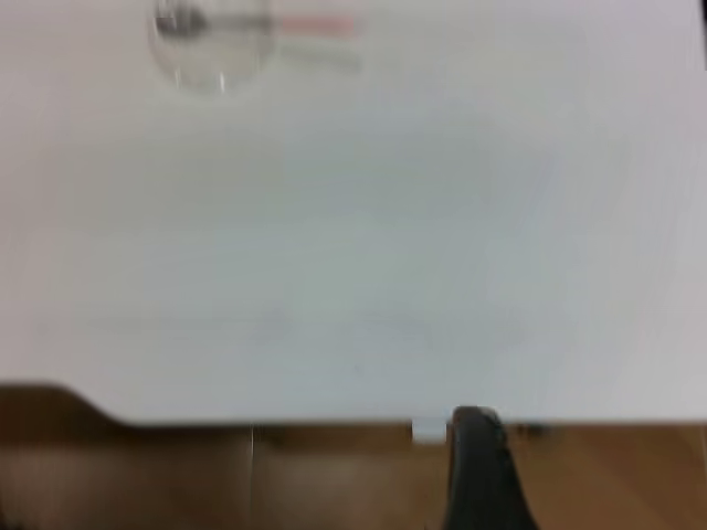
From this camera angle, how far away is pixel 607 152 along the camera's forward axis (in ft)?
1.542

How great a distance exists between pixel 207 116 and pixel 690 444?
0.555 m

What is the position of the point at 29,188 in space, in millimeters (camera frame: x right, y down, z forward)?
(-216, -56, 461)

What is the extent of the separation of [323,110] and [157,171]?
0.123 meters

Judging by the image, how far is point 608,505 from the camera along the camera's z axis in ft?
2.157

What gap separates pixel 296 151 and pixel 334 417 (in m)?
0.184

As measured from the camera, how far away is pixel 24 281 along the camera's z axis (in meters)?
0.447

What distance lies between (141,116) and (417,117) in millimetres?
193

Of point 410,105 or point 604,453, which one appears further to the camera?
point 604,453

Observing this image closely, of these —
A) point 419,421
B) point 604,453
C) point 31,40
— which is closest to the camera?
point 419,421

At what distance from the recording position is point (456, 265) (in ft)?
1.482

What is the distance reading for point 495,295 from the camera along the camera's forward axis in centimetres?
44.7

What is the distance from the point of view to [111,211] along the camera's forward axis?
458mm

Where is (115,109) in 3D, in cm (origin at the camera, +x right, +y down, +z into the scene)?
(-16.3, -11.3, 47.4)

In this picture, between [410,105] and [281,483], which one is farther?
[281,483]

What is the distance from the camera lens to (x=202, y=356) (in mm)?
436

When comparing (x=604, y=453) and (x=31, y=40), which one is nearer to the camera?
(x=31, y=40)

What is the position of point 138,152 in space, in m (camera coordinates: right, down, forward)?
(-0.145, -0.082, 0.468)

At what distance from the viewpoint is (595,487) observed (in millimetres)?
662

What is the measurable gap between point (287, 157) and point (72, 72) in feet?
0.542

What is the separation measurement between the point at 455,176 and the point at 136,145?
0.222 m

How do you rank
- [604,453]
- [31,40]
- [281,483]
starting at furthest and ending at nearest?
1. [604,453]
2. [281,483]
3. [31,40]

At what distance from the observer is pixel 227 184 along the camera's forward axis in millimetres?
463
